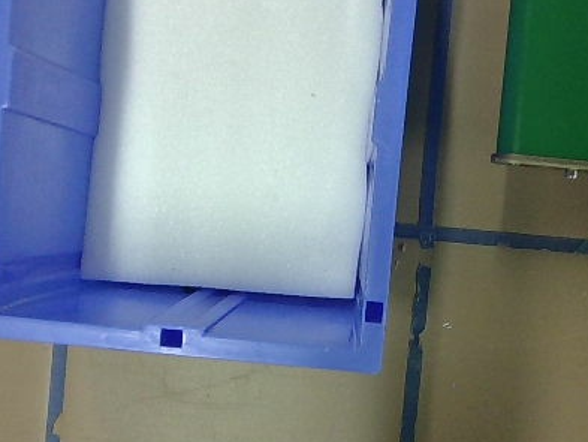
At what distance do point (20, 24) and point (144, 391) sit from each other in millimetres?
248

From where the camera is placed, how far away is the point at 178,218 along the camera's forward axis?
43.5cm

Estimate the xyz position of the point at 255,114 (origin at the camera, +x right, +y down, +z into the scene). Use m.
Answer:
(-0.024, -0.066, 0.433)

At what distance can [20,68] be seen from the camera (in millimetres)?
351

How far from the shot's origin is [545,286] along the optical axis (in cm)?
44.9

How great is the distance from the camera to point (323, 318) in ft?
1.30

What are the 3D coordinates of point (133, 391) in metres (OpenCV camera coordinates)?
(-0.108, 0.116, 0.478)

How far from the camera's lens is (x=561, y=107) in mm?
379

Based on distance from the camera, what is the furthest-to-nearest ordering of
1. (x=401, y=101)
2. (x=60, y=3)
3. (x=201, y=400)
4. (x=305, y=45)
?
(x=201, y=400)
(x=305, y=45)
(x=60, y=3)
(x=401, y=101)

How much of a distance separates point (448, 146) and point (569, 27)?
10.8 cm

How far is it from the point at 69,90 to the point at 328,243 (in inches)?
6.78

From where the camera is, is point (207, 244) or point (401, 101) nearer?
point (401, 101)

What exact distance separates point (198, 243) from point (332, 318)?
99 mm

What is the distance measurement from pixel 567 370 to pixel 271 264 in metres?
0.21

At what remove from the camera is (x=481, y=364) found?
45.4 centimetres

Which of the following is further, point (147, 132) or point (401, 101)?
point (147, 132)

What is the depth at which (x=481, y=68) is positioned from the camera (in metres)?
0.45

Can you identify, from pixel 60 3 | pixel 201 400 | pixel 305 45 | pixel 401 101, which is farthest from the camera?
pixel 201 400

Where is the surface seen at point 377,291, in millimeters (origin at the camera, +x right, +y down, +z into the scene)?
(40, 33, 326)

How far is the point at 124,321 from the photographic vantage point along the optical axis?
353 mm

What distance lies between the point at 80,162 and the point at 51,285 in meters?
0.07

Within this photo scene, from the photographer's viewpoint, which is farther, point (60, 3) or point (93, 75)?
point (93, 75)

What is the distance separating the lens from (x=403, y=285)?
0.46 meters
